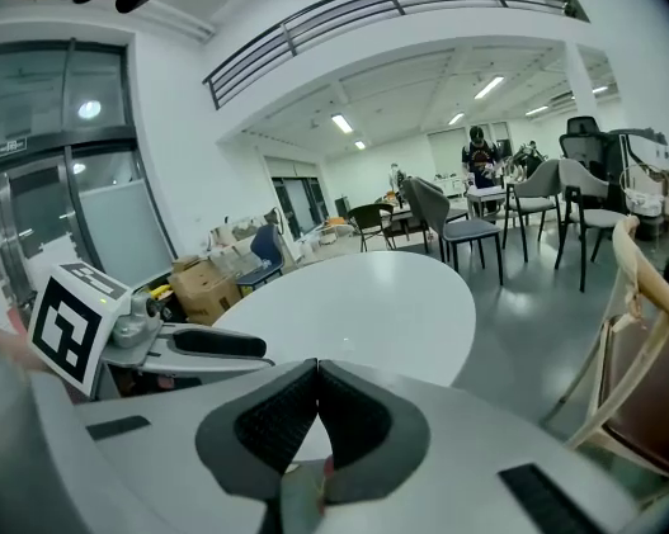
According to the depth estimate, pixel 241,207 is 3.05 meters from the camera.
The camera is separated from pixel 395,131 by 5.26 meters.
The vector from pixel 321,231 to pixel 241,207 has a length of 2.85 meters.
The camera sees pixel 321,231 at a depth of 5.60 meters.
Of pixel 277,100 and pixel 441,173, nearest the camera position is pixel 277,100.
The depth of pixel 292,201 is 5.25 meters.
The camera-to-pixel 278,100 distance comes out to 2.12 meters.
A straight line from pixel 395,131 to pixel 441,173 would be 2.07 meters long.
